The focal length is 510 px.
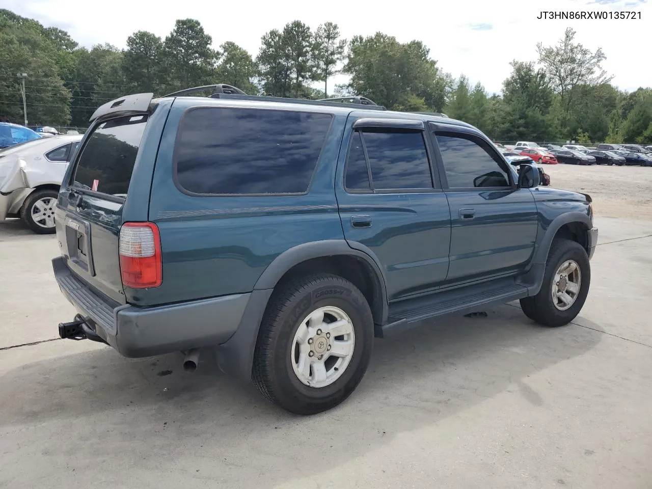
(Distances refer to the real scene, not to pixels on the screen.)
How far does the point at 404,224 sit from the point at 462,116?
236 feet

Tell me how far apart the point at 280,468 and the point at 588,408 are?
2.06 meters

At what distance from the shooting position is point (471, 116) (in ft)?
233

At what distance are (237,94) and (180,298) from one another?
139cm

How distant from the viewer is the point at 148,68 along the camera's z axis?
79688 millimetres

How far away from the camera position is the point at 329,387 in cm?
314

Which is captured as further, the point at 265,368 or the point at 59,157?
the point at 59,157

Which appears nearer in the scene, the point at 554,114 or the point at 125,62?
the point at 554,114

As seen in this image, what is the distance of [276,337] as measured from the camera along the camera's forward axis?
2854 mm

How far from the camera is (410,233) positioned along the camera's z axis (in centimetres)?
345

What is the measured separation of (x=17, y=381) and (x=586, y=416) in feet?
12.3

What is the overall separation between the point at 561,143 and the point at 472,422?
6776cm

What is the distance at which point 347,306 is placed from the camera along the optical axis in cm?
312

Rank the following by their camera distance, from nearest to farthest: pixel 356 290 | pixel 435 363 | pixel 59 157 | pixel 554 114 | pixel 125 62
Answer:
pixel 356 290 → pixel 435 363 → pixel 59 157 → pixel 554 114 → pixel 125 62

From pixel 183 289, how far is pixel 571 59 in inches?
3543

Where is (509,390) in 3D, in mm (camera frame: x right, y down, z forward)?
(1262, 1009, 3531)

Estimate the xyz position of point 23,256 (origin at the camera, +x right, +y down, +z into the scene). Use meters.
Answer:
(-4.11, 0.16, 6.95)

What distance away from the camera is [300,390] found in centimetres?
299

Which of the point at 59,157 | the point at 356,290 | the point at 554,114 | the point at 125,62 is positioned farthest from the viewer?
the point at 125,62

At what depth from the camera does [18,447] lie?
2.74 metres

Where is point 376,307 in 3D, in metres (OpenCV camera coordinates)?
(0.33, 0.42, 3.39)

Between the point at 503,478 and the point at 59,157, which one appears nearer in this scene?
the point at 503,478

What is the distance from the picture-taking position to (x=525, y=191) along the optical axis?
14.5ft
